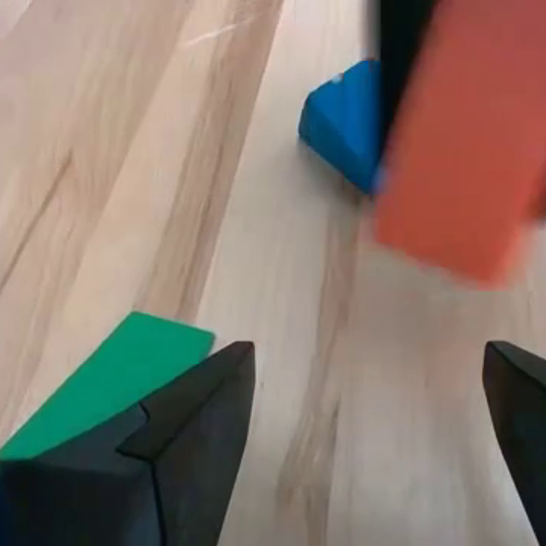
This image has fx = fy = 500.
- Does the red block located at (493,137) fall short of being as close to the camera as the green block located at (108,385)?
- no
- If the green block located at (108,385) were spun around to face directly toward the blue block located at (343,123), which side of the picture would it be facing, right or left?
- right
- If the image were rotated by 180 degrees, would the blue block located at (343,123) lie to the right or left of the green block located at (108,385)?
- left
